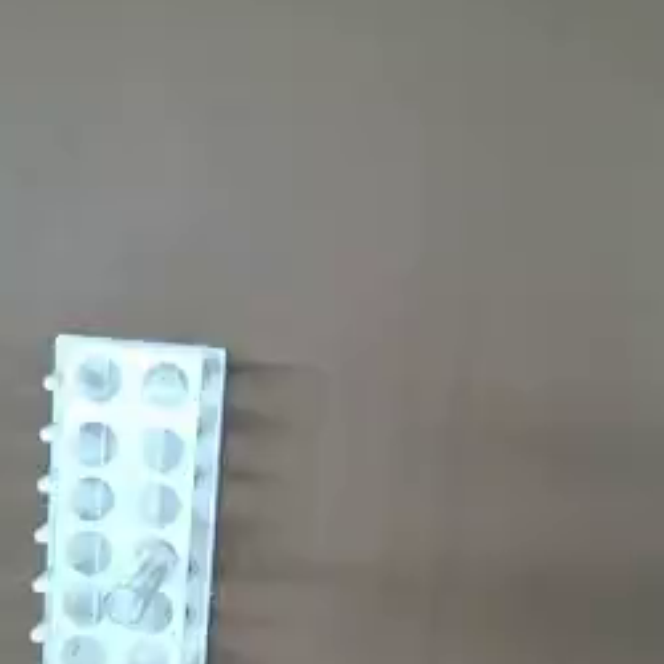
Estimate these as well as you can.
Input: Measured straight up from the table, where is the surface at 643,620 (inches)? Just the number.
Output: 0.0
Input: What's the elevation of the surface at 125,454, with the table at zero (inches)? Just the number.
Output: 3.7
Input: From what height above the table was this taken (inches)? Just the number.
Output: 23.9
